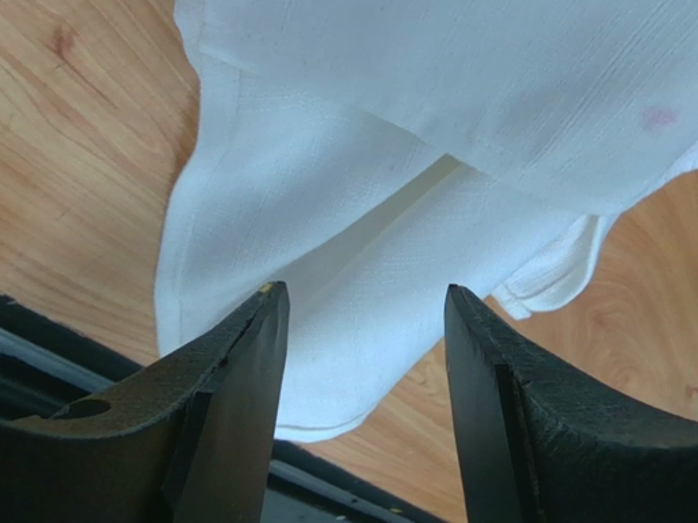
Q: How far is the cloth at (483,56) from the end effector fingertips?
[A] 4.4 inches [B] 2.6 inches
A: B
